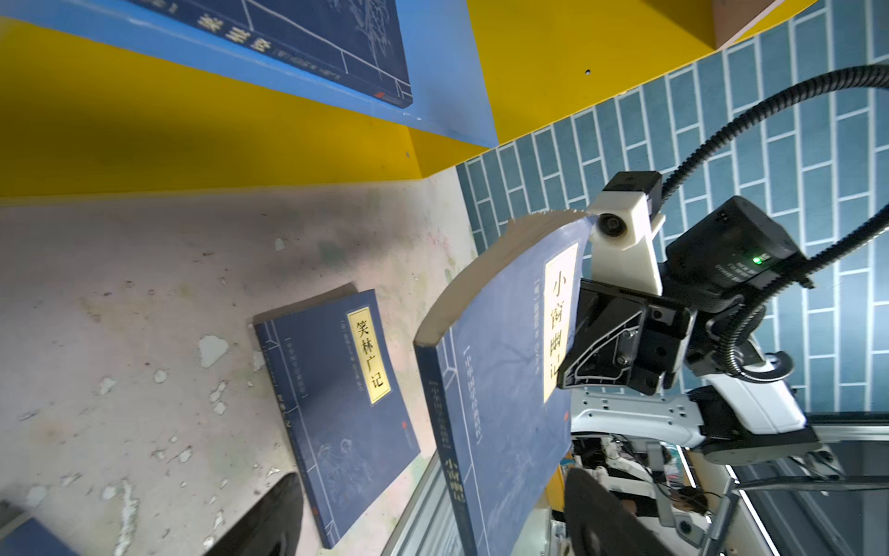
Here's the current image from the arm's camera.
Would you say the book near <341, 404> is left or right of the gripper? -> Left
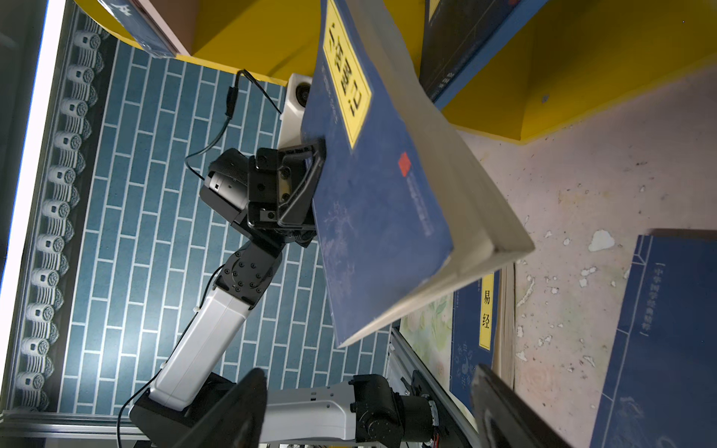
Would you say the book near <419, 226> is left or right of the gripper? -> Right
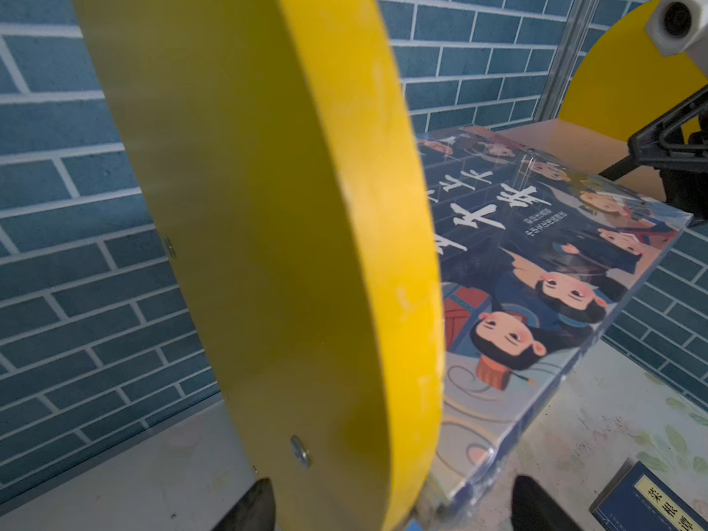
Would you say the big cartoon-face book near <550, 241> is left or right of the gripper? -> Right
